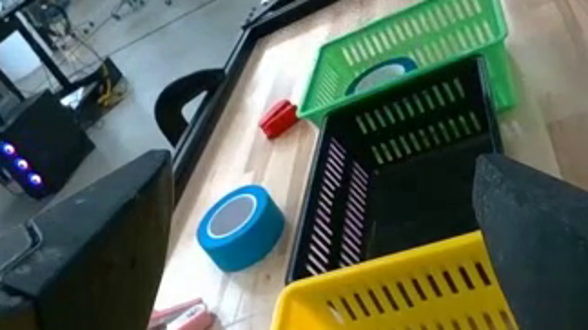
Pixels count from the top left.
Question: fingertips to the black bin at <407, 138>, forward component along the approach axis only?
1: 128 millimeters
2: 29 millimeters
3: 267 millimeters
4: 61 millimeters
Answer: 3

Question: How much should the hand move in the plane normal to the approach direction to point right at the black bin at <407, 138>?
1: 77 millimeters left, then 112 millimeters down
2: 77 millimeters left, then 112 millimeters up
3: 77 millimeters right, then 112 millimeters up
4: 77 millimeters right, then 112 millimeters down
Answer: 4

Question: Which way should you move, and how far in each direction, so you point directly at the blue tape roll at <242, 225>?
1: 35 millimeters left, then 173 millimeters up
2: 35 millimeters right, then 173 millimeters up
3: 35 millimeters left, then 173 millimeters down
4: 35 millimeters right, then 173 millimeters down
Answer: 3

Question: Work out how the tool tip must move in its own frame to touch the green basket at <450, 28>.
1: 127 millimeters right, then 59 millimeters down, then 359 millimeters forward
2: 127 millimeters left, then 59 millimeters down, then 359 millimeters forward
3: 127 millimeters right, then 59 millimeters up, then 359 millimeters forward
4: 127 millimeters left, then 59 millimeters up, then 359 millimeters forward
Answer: 1

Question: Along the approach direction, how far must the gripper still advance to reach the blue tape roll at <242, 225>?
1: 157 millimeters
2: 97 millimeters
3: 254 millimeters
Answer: 3

